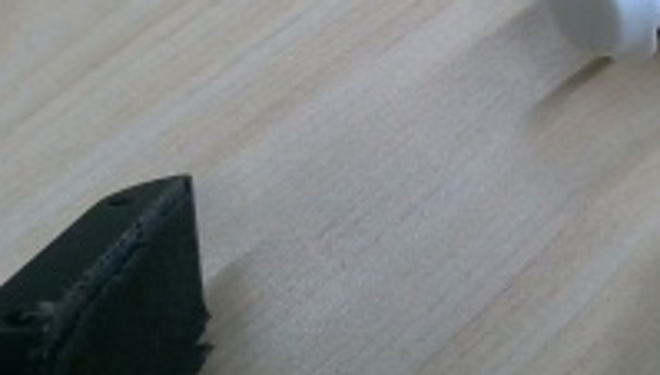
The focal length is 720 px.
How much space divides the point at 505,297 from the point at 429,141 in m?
0.03

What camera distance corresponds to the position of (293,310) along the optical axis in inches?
4.20

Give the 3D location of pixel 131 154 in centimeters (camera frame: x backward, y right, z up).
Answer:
(-12.2, -3.2, 0.5)

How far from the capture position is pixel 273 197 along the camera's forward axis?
0.12 meters

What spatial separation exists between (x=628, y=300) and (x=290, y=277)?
0.05 meters

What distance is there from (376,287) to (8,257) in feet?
0.18

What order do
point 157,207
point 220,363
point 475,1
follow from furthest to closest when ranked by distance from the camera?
point 475,1, point 220,363, point 157,207

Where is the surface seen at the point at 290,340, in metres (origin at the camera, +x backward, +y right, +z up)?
(-0.105, -0.005, -0.022)

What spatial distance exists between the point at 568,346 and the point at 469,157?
0.03 meters

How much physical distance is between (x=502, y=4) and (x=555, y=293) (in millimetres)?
55

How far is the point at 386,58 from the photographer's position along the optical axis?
0.410 feet

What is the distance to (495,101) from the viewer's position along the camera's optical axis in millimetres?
119

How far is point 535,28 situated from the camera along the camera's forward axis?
0.12 meters

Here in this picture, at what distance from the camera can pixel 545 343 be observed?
0.10 m

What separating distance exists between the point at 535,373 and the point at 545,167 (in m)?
0.03

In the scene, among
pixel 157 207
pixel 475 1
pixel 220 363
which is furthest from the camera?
pixel 475 1

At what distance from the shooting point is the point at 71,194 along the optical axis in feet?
0.39

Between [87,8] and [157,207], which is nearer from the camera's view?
[157,207]

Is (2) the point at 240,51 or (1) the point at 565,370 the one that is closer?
(1) the point at 565,370

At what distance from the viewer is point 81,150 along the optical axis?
123mm

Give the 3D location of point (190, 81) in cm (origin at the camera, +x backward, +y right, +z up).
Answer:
(-12.7, -2.3, 1.8)

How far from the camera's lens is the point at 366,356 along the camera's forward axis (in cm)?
10.2

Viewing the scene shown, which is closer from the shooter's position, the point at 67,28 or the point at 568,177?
the point at 568,177
